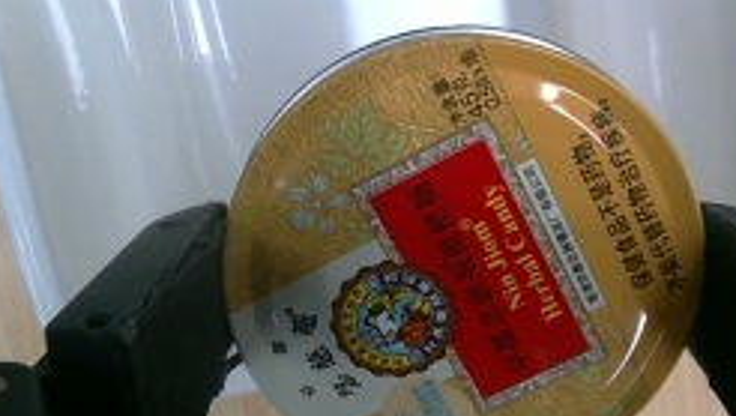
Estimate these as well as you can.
Seen from the camera, pixel (109,130) lies further off than the candy tin at (462,255) by about 17.8 cm.
The z-distance from the camera to pixel (435,405) is 9.2 cm.
From where the picture was taken, pixel (450,408) is about 9.2 cm away.
The vector from pixel (450,408) to the candy tin at (462,255) has a length of 2.3 cm.
